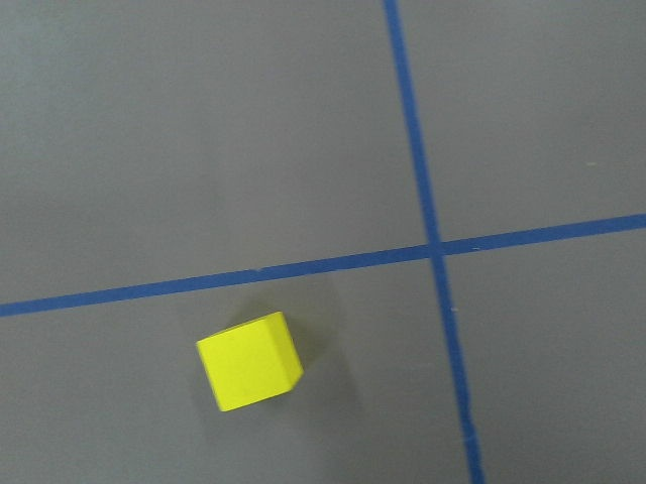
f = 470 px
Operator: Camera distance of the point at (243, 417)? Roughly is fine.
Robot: Around 14 inches.
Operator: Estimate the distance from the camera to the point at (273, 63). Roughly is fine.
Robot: Around 14 inches.
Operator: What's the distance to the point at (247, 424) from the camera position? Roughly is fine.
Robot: Around 14 inches.
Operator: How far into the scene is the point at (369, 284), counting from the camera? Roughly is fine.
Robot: Around 14 inches.
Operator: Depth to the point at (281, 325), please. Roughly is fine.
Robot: Around 13 inches.
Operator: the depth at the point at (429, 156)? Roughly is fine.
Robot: Around 13 inches.
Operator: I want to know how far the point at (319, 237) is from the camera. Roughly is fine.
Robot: Around 14 inches.
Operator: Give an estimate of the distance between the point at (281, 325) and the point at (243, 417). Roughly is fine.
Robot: Around 4 inches.
